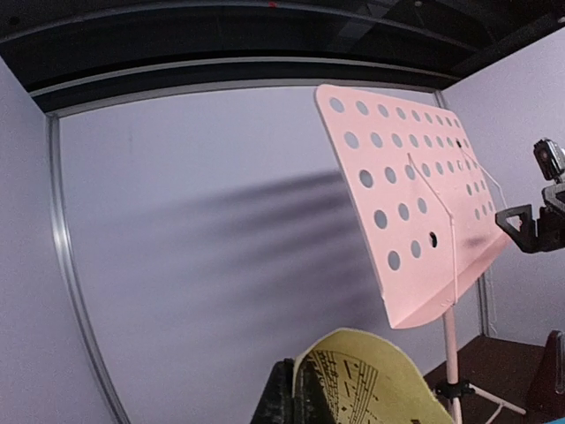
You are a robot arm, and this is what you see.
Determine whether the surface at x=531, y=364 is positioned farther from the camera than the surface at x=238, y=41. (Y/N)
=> N
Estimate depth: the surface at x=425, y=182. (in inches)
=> 13.3 inches
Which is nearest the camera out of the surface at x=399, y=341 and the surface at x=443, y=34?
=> the surface at x=399, y=341
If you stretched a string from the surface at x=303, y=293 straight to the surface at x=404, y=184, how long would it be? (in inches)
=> 17.6 inches
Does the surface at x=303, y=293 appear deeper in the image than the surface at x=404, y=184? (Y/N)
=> Y
